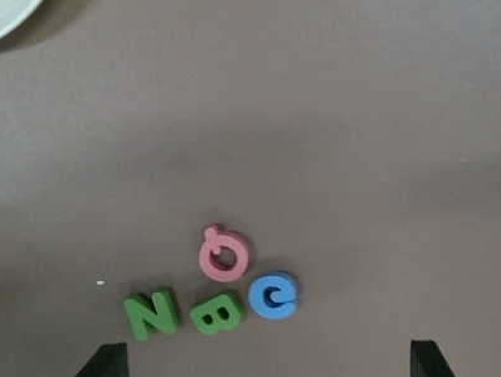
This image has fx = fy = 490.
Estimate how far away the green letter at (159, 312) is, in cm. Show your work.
Real size ≈ 3.3 cm
Opposite edges: (130, 319), (177, 308)
Size in the image = √((177 − 130)² + (319 − 308)²) = 48 px
Distance from the camera = focal length × real size ÷ size in the image = 490 × 3.3 ÷ 48 = 33.7 cm
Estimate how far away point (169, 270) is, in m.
0.33
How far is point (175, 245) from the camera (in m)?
0.32
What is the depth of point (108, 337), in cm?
34.2
